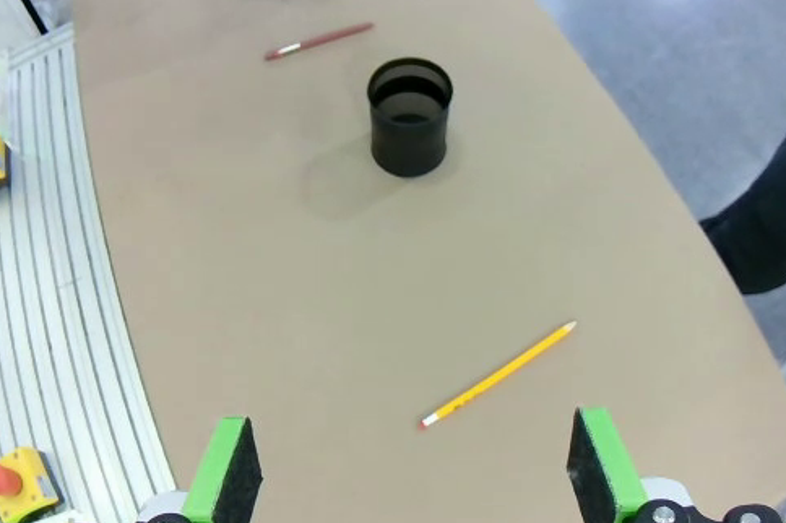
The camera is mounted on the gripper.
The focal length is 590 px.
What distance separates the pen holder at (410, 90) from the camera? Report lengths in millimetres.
600 mm

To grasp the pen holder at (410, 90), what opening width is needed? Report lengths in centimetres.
7.2 cm

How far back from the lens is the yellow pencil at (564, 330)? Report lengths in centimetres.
55.6 cm

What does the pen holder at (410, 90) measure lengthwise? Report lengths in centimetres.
12.1 cm

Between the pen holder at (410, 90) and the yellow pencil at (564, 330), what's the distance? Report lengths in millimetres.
289 mm

